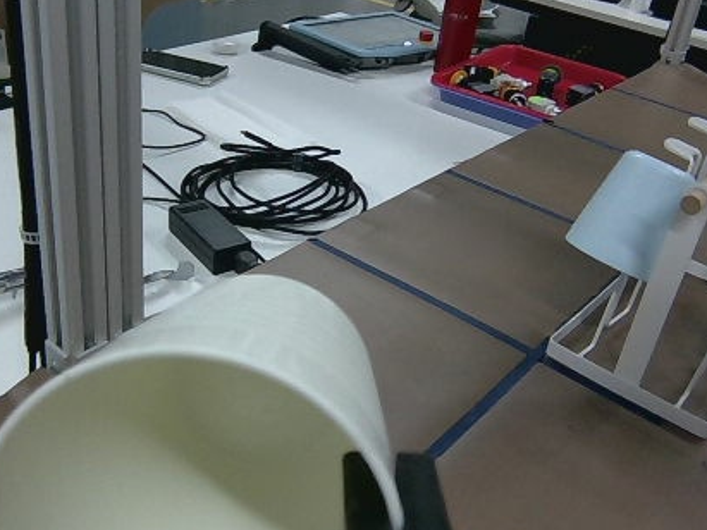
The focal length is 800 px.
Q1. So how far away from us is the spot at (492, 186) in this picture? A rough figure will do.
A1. about 907 millimetres

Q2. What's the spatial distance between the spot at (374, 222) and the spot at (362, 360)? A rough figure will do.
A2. about 623 millimetres

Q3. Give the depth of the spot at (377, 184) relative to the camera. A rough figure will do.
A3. about 1039 millimetres

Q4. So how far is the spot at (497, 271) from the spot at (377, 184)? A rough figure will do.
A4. about 325 millimetres

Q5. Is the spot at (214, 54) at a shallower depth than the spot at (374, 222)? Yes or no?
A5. no

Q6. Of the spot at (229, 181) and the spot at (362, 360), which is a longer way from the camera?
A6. the spot at (229, 181)

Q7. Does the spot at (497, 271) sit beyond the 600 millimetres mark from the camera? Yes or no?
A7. yes

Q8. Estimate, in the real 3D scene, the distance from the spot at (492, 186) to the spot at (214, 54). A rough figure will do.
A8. about 709 millimetres

